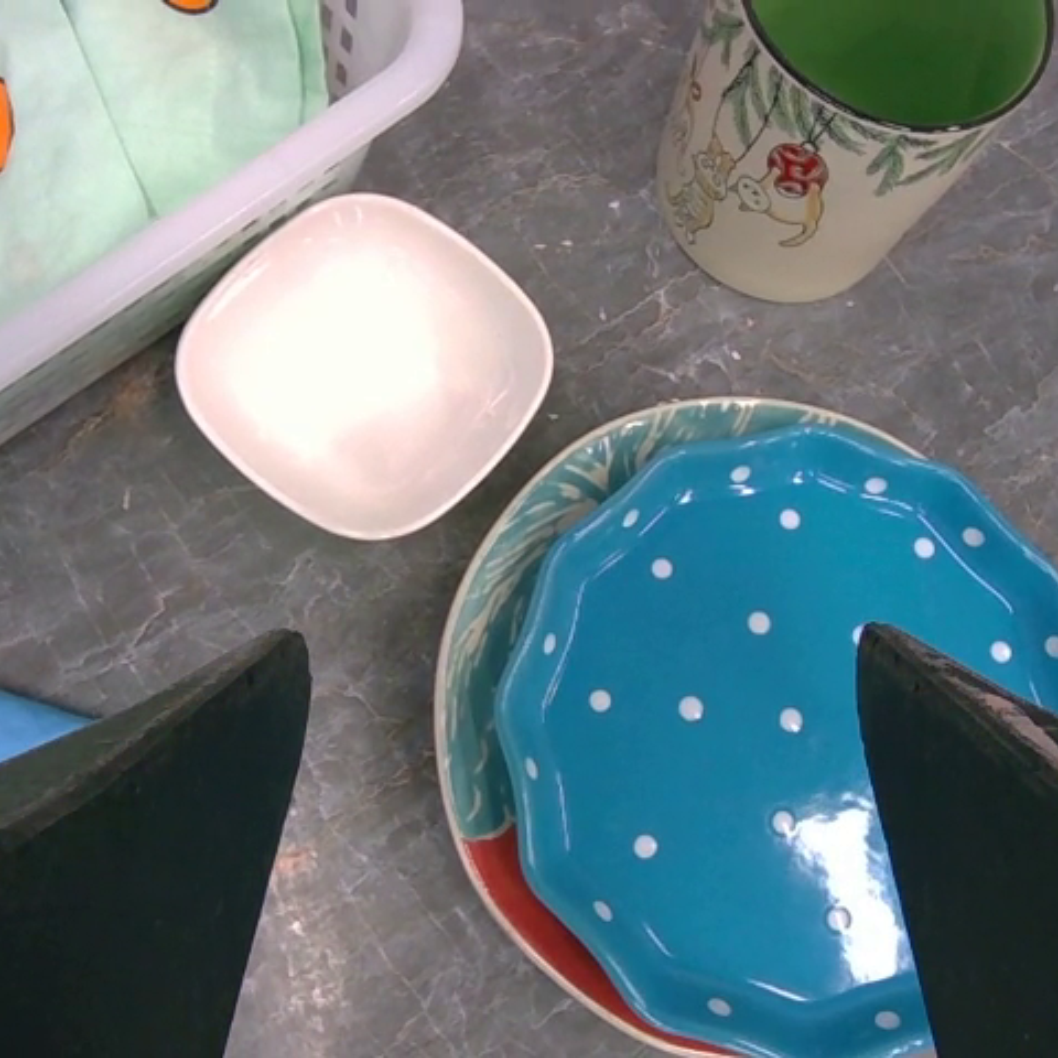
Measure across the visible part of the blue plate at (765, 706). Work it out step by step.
Real size ≈ 19.7 cm
Edge pixels: (624, 997), (938, 466)
Size in pixels = √((938 − 624)² + (997 − 466)²) = 617 px
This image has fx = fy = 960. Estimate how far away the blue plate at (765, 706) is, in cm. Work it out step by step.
Distance = focal length × real size / size in pixels = 960 × 19.7 / 617 = 30.7 cm
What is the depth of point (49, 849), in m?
0.077
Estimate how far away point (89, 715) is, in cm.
30.4
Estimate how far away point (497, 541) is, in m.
0.310
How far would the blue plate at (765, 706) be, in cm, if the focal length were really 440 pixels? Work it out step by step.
Distance = focal length × real size / size in pixels = 440 × 19.7 / 617 = 14.0 cm
